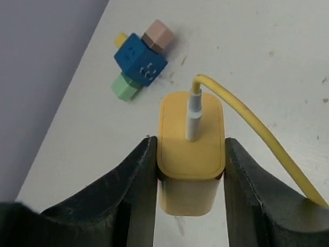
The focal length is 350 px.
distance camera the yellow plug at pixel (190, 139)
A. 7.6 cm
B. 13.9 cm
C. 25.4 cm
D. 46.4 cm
B
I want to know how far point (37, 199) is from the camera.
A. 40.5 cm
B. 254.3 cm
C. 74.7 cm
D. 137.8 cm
C
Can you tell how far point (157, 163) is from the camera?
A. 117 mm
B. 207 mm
A
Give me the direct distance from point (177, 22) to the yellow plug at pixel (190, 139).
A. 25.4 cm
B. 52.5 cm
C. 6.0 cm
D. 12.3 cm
B
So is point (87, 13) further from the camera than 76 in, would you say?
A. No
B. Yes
A
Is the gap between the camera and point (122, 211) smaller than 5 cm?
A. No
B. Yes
A
